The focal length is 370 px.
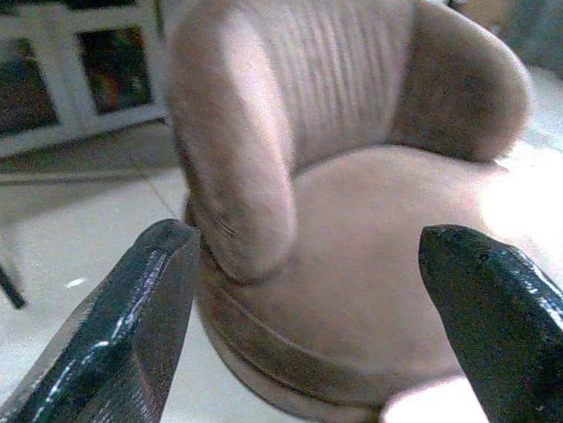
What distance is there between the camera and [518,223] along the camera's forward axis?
0.70 metres

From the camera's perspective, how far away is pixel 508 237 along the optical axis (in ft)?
2.17

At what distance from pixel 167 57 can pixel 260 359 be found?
0.49 m

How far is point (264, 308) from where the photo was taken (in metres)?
0.57

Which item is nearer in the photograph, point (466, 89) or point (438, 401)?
point (438, 401)

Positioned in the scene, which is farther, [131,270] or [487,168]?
[487,168]

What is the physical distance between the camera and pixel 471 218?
0.69 meters

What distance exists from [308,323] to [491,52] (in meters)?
0.72

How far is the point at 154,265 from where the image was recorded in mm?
71

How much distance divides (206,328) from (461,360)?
2.745 ft

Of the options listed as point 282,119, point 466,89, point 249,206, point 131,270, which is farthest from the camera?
point 466,89

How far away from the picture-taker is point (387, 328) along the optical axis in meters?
0.53

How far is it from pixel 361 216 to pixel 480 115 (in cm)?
42.0

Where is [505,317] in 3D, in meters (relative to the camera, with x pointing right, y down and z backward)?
(0.041, 0.019, -0.068)

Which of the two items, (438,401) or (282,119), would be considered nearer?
(438,401)

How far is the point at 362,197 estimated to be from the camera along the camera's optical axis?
0.72m

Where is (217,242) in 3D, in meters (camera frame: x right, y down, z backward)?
(-0.093, 0.045, -0.545)

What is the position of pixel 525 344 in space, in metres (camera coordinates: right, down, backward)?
(0.042, 0.023, -0.064)

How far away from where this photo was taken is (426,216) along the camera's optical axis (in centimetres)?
67.4

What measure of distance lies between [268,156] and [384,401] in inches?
15.41

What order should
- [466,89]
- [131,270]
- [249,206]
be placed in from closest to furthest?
[131,270], [249,206], [466,89]

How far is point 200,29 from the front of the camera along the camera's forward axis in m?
0.55

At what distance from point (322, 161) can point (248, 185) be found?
0.39m
